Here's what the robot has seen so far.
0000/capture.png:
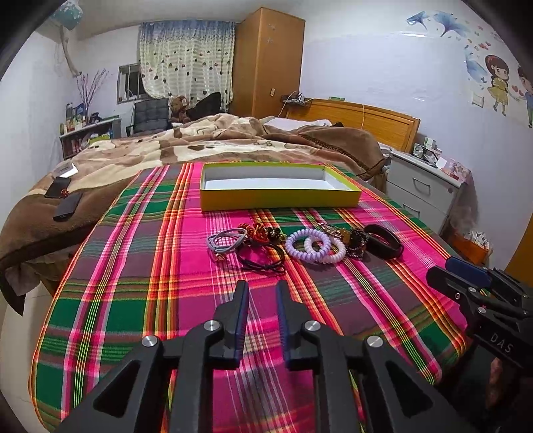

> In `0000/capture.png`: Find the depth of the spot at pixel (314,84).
167.9 cm
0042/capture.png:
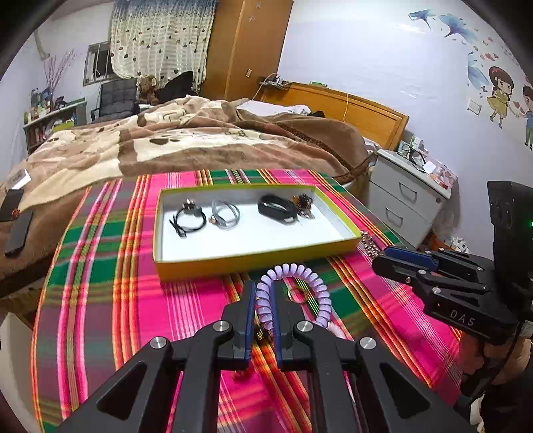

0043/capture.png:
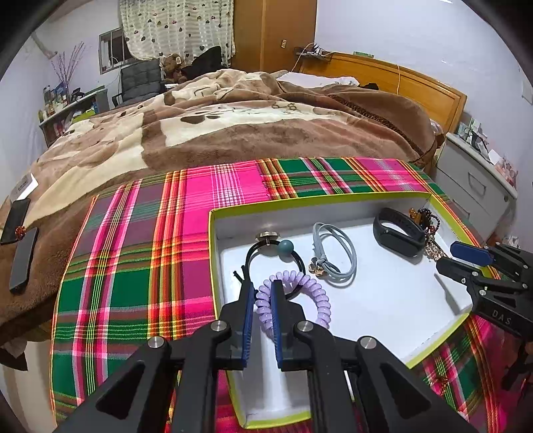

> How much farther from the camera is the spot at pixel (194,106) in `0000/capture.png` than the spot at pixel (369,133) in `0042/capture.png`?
107.7 cm
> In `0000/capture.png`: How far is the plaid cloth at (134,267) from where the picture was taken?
18.6 cm
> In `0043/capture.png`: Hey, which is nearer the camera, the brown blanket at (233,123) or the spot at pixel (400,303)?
The spot at pixel (400,303)
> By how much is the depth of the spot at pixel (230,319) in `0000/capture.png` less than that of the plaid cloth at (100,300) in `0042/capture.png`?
7.6 cm
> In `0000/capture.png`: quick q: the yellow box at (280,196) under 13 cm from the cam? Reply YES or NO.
NO
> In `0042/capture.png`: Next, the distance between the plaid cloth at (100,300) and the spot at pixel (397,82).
167.9 cm
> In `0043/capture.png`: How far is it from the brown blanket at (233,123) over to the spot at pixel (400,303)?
58.0 cm
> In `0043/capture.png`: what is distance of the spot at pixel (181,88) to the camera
92.5 cm
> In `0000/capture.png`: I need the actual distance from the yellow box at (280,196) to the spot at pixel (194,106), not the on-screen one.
263.7 cm
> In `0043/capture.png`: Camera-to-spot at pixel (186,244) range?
17.5 cm
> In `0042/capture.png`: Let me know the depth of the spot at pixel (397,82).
86.9 cm
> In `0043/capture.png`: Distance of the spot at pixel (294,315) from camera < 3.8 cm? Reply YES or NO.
NO
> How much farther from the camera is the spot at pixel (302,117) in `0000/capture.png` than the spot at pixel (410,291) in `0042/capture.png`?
161.0 cm
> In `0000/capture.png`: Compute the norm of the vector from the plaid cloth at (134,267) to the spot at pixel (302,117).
215.1 cm
